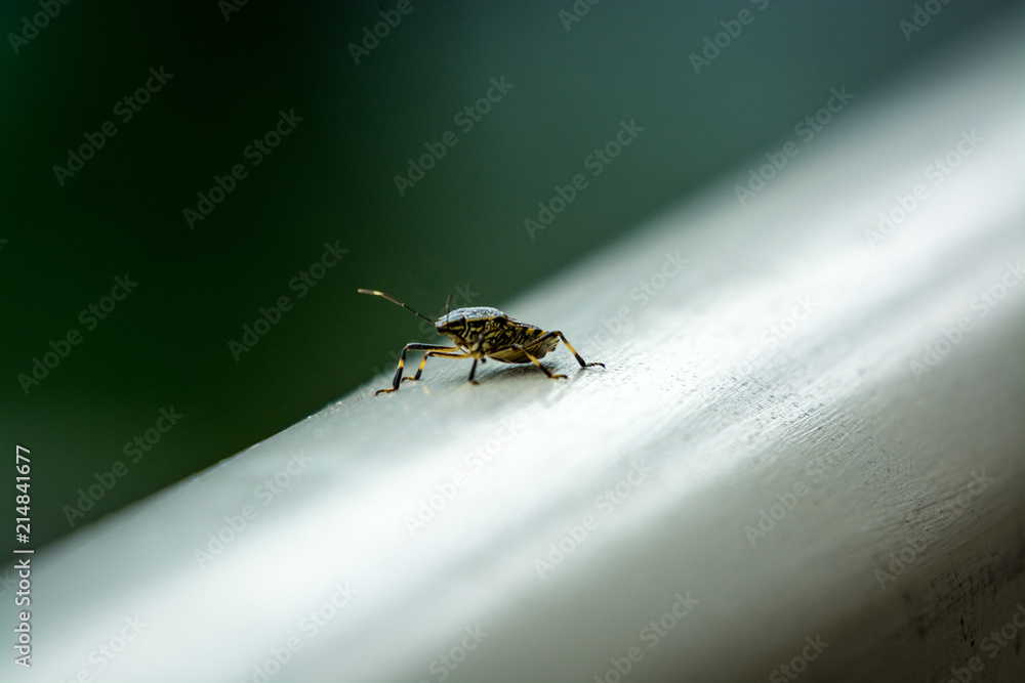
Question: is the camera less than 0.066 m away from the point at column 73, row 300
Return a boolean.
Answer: False

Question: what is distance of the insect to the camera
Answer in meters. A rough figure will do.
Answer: I'd say 0.08 m.

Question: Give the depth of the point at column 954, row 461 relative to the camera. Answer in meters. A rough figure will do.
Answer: About 0.05 m from the camera.

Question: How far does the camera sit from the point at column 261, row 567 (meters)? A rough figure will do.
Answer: Roughly 0.05 m.

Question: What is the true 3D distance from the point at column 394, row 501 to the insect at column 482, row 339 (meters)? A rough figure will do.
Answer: About 0.04 m, straight-line.

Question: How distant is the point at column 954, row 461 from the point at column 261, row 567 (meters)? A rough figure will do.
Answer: They're about 0.04 m apart.

